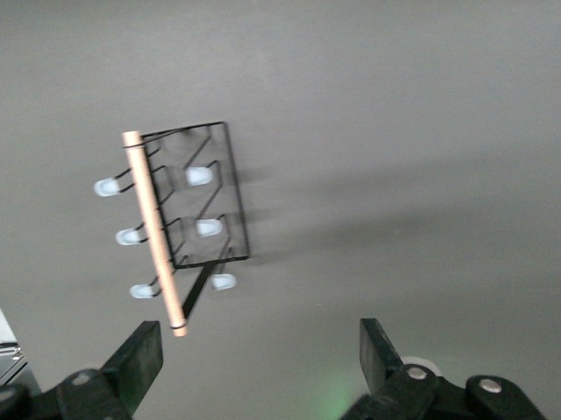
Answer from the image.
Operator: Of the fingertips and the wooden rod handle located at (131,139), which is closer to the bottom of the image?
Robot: the fingertips
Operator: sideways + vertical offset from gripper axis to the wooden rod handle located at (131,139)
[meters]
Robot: left by 0.146 and up by 0.122
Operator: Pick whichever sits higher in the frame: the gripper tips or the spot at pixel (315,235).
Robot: the spot at pixel (315,235)
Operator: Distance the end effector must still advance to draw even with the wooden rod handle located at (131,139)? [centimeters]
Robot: 19.5
